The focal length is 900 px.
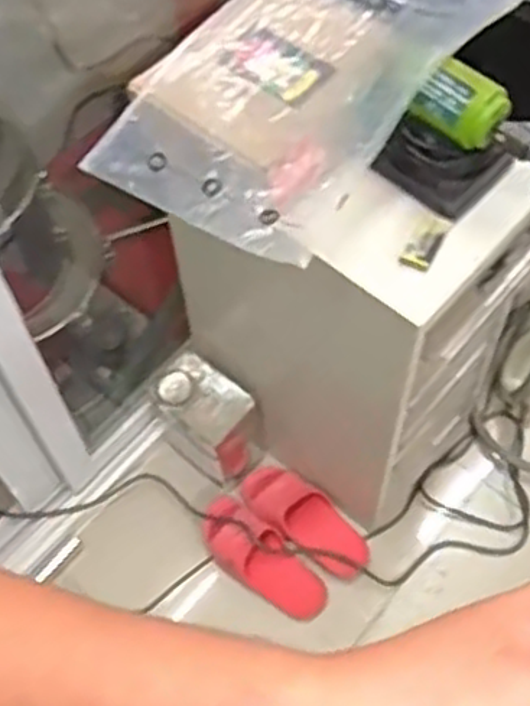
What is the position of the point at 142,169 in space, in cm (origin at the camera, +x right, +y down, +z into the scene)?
(-13.4, -20.1, 101.0)

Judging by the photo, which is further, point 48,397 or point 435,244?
point 48,397

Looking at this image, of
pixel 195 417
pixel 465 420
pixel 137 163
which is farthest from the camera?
pixel 465 420

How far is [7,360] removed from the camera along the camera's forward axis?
1.238 metres

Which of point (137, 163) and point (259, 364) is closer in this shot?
point (137, 163)

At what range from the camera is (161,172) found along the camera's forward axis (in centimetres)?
99.2

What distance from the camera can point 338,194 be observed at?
0.914 m

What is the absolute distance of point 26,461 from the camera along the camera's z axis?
145.4cm

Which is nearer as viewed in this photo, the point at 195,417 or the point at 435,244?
the point at 435,244

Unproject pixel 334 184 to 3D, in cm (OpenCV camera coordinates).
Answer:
(7.1, -17.0, 91.9)

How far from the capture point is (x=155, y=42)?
115.5 cm

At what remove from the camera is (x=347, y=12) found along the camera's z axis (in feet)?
3.600

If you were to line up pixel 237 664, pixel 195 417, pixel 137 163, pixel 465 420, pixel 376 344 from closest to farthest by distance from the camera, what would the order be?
1. pixel 237 664
2. pixel 137 163
3. pixel 376 344
4. pixel 195 417
5. pixel 465 420

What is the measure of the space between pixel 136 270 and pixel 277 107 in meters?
0.800

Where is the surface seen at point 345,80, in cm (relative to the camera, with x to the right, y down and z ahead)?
(9.3, -31.0, 104.2)

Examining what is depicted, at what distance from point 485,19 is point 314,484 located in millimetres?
829

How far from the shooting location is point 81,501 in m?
1.555

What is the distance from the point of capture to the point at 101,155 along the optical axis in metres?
1.011

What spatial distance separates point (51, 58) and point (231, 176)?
0.308 meters

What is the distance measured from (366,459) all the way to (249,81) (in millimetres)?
659

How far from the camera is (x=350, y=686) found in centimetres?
31.0

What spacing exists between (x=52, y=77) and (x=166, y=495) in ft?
2.429

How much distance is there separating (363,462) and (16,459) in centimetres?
55.5
